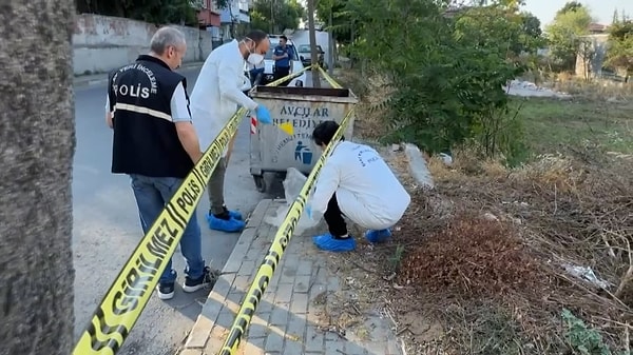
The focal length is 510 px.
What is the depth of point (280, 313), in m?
3.279
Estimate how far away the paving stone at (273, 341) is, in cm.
298.2
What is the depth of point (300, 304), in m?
3.418
